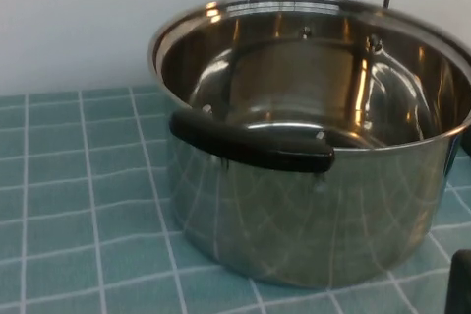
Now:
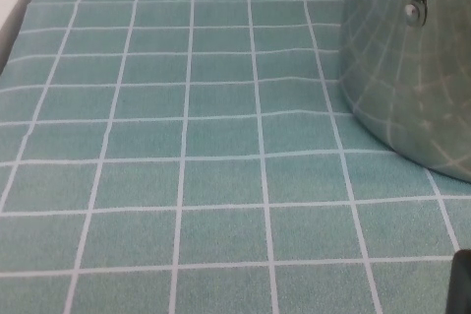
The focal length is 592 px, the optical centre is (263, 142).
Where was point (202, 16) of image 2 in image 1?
[36, 143]
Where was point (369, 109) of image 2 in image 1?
[196, 231]
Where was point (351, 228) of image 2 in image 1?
out of view
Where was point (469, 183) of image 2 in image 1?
[286, 287]
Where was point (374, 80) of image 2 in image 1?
[197, 207]
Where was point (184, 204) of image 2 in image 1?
out of view
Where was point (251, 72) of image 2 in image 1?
[88, 199]
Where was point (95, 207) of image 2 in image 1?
out of view
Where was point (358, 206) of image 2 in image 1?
out of view
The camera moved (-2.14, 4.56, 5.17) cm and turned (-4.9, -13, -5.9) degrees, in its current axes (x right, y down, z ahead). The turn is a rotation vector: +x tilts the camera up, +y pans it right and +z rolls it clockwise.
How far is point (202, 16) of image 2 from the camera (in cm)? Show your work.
Match in image 1: (36, 143)
Lens distortion: small
Without the rotation = (36, 143) rotated by (4.9, 13, 5.9) degrees = (183, 78)
Parallax in y = 78 - 16 = 62 px
Pixels from centre = 78 - 142 = -64 px
Depth = (focal length * move down - pixels from centre * move ahead) / parallax = (592 * 4.56 - (-64) * 5.17) / 62 = (2699.52 - (-330.88)) / 62 = 3030.4 / 62 = 48.9 cm
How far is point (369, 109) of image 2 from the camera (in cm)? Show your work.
Match in image 1: (196, 231)
Lens distortion: small
Without the rotation = (196, 231) rotated by (4.9, 13, 5.9) degrees = (325, 179)
Parallax in y = 179 - 109 = 70 px
Pixels from centre = 179 - 142 = 37 px
Depth = (focal length * move down - pixels from centre * move ahead) / parallax = (592 * 4.56 - 37 * 5.17) / 70 = (2699.52 - 191.29) / 70 = 2508.23 / 70 = 35.8 cm
